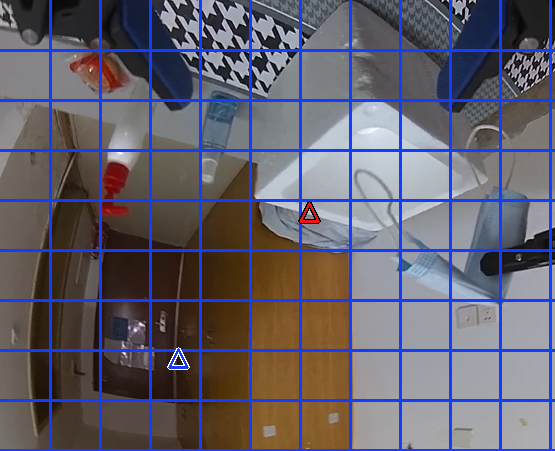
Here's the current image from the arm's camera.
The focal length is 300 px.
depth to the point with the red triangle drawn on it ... 33.2 cm
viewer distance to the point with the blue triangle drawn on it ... 318.5 cm
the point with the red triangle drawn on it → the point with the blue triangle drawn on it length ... 352.5 cm
